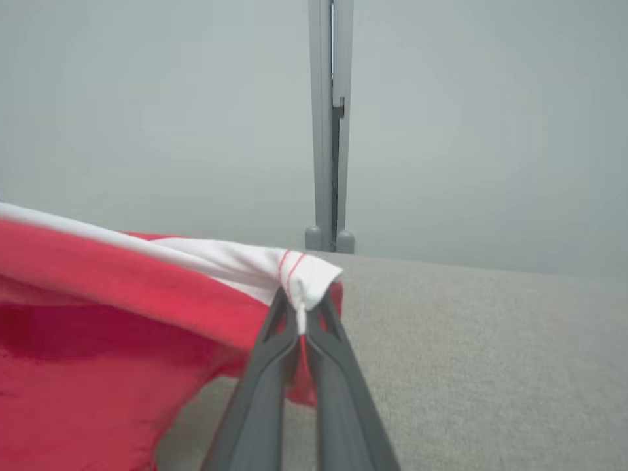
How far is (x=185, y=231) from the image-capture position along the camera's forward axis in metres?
0.808

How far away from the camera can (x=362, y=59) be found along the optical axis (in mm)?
559

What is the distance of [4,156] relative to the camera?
841 millimetres

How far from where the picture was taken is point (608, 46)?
474 mm

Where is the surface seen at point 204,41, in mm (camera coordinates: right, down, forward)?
(-202, -355, 604)

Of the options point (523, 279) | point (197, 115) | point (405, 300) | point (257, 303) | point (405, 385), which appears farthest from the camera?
point (197, 115)

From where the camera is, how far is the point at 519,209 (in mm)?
611

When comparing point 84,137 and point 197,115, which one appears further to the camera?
point 84,137

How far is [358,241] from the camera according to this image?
0.727 metres

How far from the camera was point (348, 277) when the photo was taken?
35.5 centimetres

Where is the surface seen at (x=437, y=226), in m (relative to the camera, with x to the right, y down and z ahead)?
(0.246, -0.017, 0.664)

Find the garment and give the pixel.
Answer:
[41,280]

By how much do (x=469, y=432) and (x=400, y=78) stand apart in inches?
20.79

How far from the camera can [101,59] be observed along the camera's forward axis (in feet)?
2.163

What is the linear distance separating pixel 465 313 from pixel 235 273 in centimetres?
25.7

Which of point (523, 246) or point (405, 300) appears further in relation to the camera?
point (523, 246)

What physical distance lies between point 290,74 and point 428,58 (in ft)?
0.758

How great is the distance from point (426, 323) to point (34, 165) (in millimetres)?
1051
